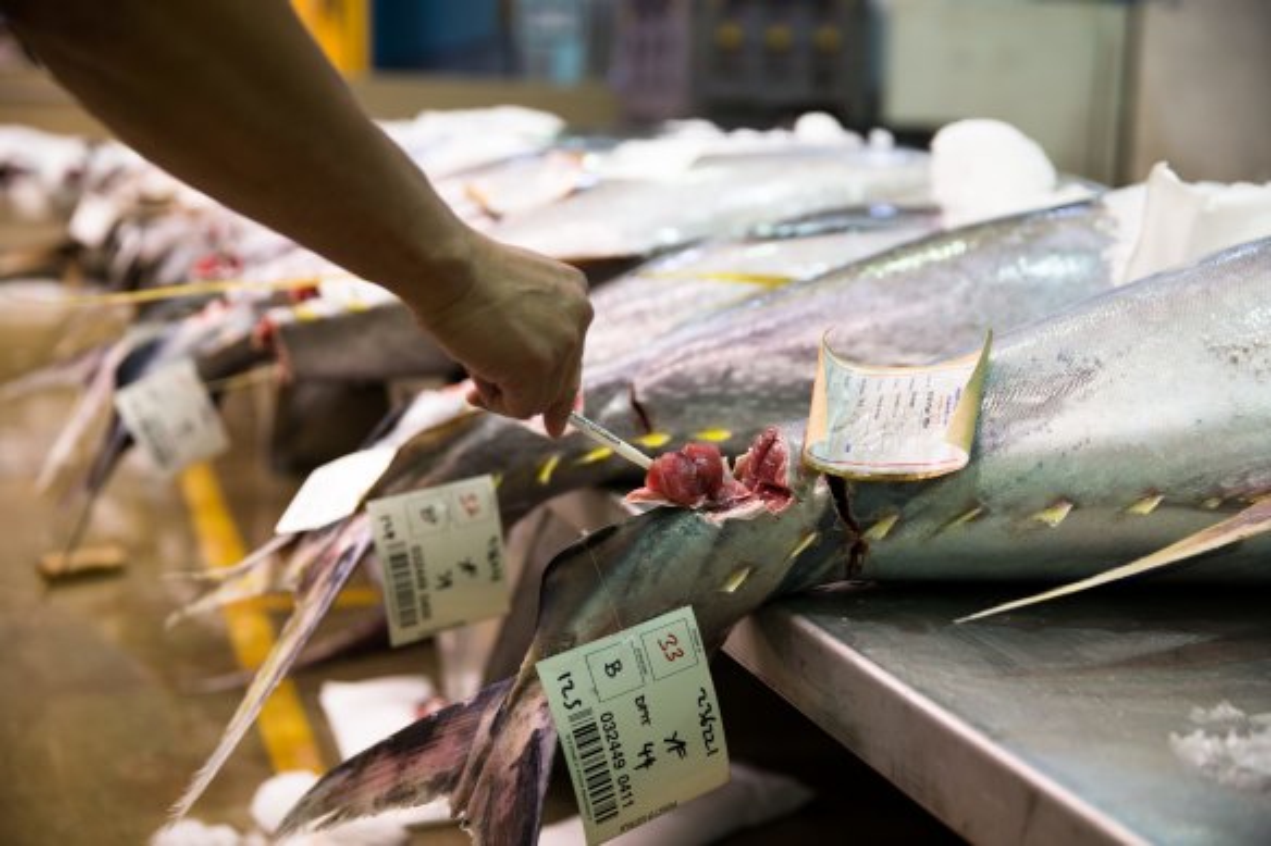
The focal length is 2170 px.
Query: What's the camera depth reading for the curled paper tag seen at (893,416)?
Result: ~131 centimeters
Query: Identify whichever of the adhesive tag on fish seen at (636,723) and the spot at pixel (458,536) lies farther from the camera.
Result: the spot at pixel (458,536)
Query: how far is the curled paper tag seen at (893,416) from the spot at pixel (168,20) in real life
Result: ~52 centimeters
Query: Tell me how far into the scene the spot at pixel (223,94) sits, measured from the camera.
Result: ~100 centimeters
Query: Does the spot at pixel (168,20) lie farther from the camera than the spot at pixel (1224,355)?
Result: no
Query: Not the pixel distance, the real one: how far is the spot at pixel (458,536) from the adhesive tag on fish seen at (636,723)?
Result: ~34 centimeters
